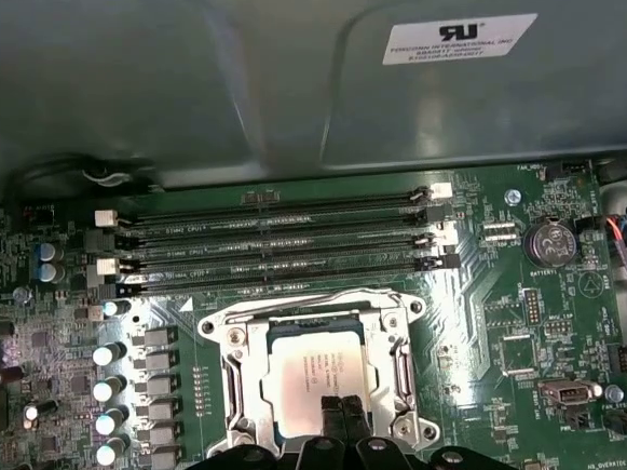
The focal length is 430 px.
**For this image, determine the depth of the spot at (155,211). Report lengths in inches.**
approx. 8 in

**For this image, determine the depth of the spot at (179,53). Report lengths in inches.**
approx. 4 in

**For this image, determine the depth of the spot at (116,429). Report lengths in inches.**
approx. 7 in

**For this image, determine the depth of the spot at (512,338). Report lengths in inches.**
approx. 8 in

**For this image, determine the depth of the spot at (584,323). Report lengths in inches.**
approx. 8 in

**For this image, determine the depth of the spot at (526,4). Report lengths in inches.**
approx. 3 in

